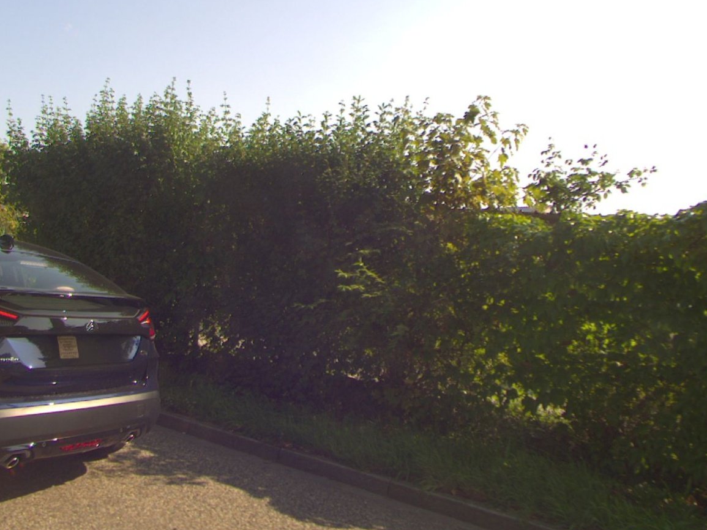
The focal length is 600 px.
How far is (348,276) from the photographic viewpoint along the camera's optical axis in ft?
19.9

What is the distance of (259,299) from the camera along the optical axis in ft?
21.0

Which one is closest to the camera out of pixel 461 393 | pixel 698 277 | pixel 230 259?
pixel 698 277

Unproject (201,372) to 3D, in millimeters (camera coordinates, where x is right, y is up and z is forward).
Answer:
(-1870, -1261, 7238)

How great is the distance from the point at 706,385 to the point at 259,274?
425cm

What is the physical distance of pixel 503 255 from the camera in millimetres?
5570

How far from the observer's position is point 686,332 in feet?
15.5

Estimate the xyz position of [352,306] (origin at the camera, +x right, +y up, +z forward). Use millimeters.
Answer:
(-13, -388, 5914)

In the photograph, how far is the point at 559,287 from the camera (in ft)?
16.9

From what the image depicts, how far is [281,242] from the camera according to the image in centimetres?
651

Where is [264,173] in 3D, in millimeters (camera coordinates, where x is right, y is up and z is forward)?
(-934, 908, 6223)

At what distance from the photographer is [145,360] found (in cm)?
362

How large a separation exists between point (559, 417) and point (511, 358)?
3.50 feet

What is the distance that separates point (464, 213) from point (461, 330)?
1146mm

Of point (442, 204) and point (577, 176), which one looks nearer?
point (577, 176)

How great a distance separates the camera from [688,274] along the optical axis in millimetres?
5171

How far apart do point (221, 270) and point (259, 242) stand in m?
0.70

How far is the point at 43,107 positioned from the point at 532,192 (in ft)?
22.7

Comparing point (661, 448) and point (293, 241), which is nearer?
point (661, 448)

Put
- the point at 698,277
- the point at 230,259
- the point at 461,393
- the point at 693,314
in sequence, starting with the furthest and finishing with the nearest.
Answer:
the point at 230,259 → the point at 461,393 → the point at 698,277 → the point at 693,314

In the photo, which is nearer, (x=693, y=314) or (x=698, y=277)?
(x=693, y=314)

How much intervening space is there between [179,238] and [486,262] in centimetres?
356

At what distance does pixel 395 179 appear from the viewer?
6254 millimetres
